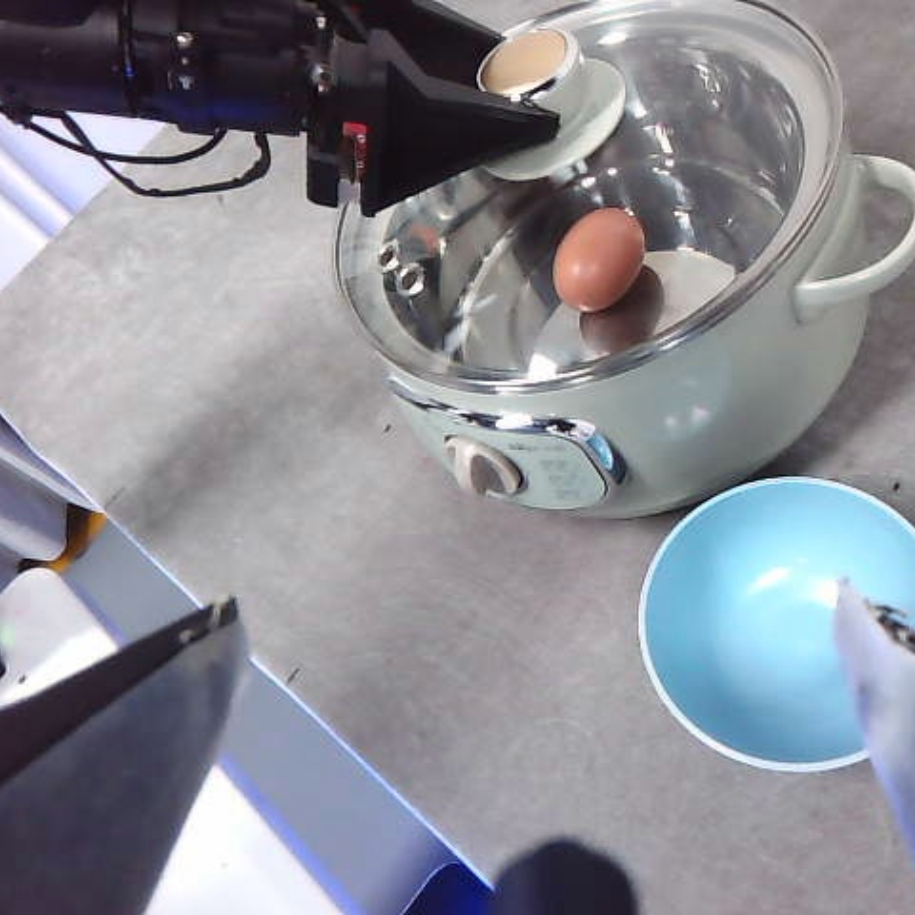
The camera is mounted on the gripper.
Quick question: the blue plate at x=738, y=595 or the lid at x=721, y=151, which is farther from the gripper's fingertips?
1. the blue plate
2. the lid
2
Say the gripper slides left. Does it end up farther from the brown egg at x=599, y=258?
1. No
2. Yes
2
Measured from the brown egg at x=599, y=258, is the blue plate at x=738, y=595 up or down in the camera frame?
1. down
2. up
1
